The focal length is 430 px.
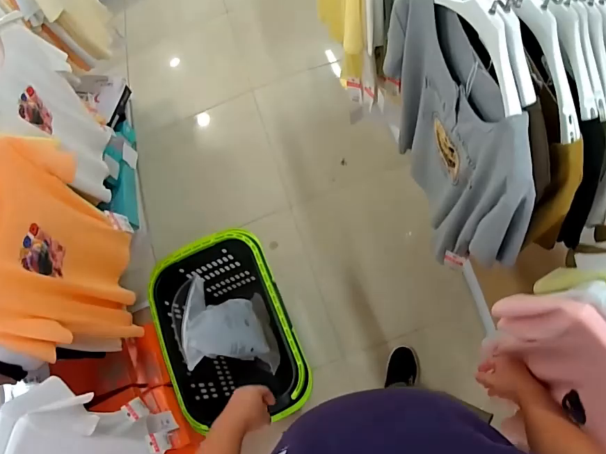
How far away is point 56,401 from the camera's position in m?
0.608

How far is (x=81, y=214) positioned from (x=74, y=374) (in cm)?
47.8

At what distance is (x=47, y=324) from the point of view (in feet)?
2.275

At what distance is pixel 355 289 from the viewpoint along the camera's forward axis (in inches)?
57.78

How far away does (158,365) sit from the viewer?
1.269 meters

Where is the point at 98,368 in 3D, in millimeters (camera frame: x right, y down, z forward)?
(-619, 405, 1118)

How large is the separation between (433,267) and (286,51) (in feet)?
3.655

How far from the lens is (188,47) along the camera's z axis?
6.335ft

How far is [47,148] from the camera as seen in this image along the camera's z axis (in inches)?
35.12

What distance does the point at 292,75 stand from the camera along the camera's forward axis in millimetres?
1728

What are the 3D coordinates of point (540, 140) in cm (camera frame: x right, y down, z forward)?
(29.5, -11.5, 47.0)

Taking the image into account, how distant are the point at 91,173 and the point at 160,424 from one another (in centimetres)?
75.4

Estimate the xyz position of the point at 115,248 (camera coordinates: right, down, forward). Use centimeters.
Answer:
(-52.6, 5.2, 111.0)

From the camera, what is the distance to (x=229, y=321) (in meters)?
1.249

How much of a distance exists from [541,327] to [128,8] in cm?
260.8

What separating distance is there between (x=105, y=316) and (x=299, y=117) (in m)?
1.051

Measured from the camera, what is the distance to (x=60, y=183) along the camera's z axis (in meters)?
0.911
